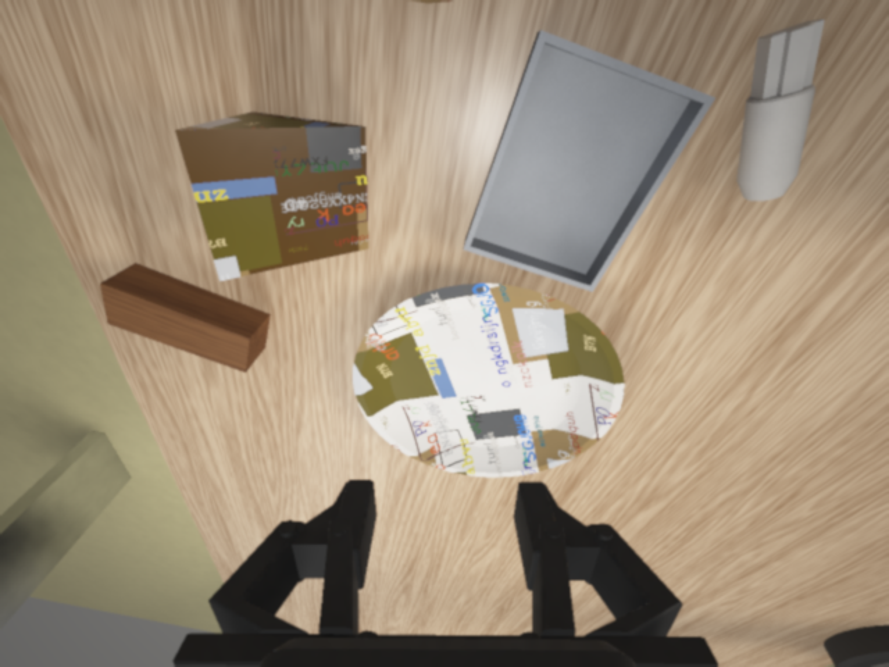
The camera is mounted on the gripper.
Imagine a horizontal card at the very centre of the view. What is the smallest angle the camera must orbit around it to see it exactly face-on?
About 37 deg
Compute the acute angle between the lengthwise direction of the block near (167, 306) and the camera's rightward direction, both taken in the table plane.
About 23 deg
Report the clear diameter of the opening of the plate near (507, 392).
About 13 centimetres
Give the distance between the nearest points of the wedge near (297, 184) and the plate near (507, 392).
About 3 centimetres
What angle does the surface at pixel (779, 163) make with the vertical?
About 86 deg
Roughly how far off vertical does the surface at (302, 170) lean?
About 45 deg
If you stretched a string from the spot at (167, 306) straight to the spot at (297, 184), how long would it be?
About 9 centimetres
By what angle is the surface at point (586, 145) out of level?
About 0 deg
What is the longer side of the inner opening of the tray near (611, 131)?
About 6 centimetres
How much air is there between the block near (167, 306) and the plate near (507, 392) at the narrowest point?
About 5 centimetres
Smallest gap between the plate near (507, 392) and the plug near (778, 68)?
About 6 centimetres
